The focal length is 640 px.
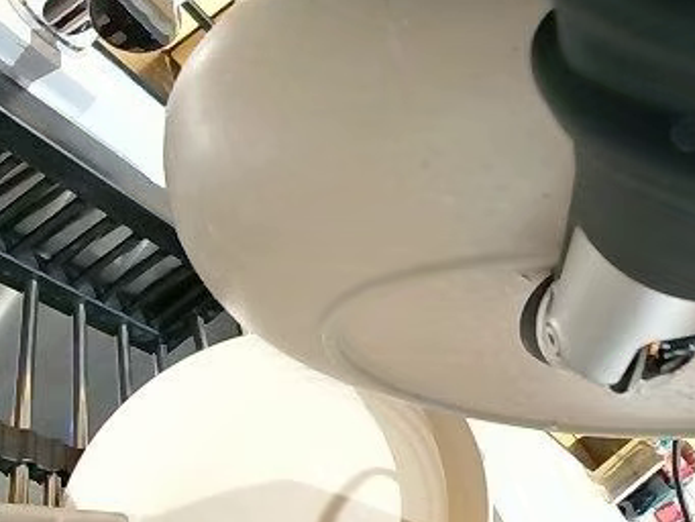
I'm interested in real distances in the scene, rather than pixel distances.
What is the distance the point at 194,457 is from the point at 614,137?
1.176 ft

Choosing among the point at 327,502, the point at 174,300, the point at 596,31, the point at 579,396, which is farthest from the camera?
the point at 174,300

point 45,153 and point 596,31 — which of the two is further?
point 45,153

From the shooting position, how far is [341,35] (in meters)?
0.088

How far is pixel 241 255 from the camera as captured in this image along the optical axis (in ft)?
0.430

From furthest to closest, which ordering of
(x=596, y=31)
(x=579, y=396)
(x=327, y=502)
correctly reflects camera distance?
1. (x=327, y=502)
2. (x=579, y=396)
3. (x=596, y=31)

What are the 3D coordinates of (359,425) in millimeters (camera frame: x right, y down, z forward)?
(9, 98, 395)

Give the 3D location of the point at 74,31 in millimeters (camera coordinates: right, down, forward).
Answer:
(-178, -153, 449)

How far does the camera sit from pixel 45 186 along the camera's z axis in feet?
1.523

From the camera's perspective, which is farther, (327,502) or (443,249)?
(327,502)

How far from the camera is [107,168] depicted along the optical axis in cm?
47.2

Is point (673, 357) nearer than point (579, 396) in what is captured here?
Yes

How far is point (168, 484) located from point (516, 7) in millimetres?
350

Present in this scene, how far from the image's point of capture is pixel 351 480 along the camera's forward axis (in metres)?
0.380

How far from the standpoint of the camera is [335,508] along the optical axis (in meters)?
0.372

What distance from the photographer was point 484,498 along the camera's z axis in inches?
13.78

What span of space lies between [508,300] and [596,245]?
0.044 metres

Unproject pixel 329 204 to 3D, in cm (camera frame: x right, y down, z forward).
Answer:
(-0.3, -1.0, 11.2)

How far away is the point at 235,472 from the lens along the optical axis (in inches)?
15.00

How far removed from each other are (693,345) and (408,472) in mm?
297

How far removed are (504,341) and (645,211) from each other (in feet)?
0.266

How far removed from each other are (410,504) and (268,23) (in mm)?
329

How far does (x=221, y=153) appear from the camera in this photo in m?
0.113
